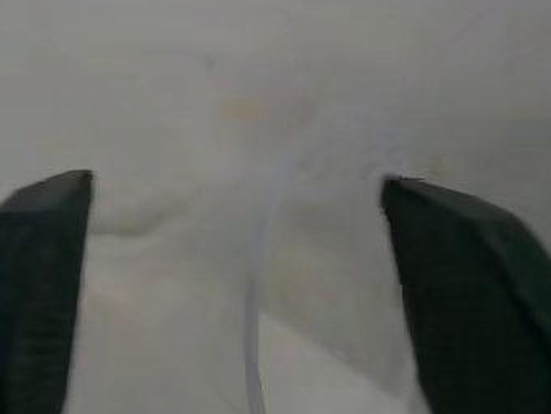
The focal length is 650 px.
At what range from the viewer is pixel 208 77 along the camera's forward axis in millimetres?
164

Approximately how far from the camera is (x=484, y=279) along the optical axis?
7.4 centimetres

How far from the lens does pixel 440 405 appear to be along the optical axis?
0.084 m

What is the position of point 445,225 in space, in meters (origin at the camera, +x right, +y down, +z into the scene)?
(0.021, 0.002, 0.083)

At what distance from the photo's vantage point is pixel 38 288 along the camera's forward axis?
0.226ft

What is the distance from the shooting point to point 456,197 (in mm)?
90

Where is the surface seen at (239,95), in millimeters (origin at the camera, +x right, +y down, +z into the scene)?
(-9, -28, 159)

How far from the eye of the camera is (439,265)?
84mm

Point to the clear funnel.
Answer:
(324, 369)

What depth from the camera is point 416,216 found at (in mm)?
92

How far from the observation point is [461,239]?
79 millimetres
